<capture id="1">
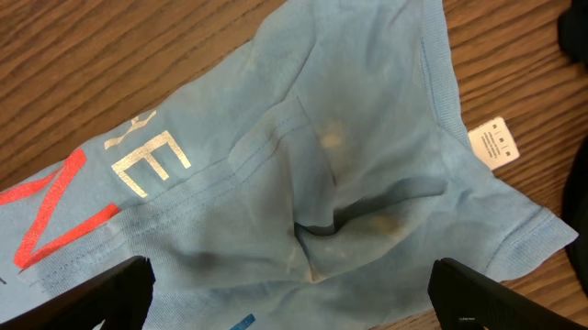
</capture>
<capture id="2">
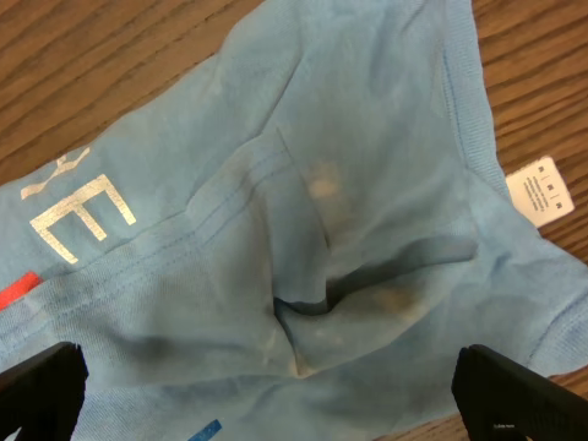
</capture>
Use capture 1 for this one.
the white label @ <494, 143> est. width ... 2.3 centimeters
